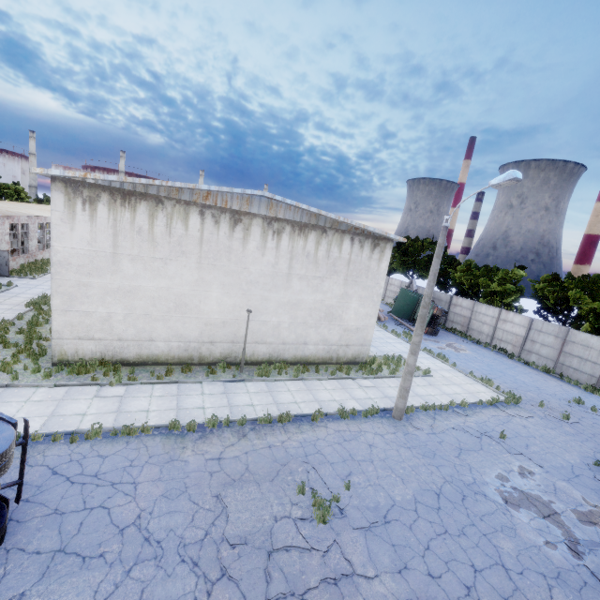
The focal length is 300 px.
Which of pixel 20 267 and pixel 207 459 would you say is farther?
pixel 20 267

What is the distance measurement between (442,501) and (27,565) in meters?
10.4

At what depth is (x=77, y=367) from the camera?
1330 cm

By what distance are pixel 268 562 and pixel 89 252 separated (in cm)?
1279

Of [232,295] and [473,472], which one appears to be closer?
[473,472]

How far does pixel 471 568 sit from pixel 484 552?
2.54 feet

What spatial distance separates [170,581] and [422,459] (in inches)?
343

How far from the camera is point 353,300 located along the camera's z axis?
17734 mm

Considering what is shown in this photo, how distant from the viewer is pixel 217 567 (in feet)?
21.4

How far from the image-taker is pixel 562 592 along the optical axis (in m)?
7.17

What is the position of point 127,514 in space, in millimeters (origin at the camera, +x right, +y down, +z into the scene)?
(-4207, 5238, 7336)

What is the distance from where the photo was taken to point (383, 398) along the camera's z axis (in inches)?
598

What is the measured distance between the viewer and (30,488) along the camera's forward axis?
24.8 feet

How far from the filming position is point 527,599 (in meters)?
6.89

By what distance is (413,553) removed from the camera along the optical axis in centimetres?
753

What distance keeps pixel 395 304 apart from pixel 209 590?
103 feet

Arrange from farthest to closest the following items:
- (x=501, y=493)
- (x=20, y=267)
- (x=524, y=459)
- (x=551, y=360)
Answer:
1. (x=20, y=267)
2. (x=551, y=360)
3. (x=524, y=459)
4. (x=501, y=493)

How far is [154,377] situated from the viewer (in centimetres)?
1366

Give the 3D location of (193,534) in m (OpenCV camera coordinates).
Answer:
(-2.52, 5.56, 7.11)

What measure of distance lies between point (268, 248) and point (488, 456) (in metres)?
13.1

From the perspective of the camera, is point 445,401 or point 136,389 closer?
point 136,389

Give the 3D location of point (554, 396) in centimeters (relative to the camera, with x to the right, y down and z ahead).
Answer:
(1631, 616, 1922)

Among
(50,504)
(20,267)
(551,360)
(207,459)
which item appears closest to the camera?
(50,504)
